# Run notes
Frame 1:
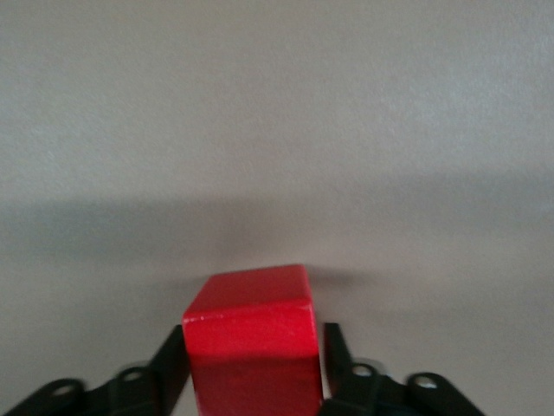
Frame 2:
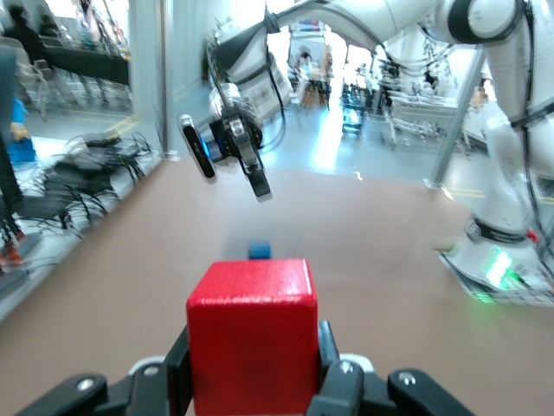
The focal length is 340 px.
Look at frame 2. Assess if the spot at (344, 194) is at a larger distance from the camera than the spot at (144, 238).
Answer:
yes
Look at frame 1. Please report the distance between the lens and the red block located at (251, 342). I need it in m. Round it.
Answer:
roughly 0.12 meters
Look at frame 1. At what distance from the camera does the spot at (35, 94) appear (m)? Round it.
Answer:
roughly 0.15 meters
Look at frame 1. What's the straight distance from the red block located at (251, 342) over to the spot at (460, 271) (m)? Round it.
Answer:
roughly 0.11 meters
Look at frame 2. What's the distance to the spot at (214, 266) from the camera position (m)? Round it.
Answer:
roughly 0.16 meters
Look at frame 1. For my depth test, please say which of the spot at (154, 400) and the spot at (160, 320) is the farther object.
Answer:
the spot at (160, 320)
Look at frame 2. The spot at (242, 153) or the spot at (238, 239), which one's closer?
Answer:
the spot at (242, 153)
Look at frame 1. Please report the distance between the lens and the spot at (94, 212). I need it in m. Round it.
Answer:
roughly 0.16 meters
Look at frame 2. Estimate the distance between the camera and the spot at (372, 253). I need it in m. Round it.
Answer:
roughly 0.91 meters
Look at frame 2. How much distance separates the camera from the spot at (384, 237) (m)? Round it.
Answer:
roughly 1.00 meters
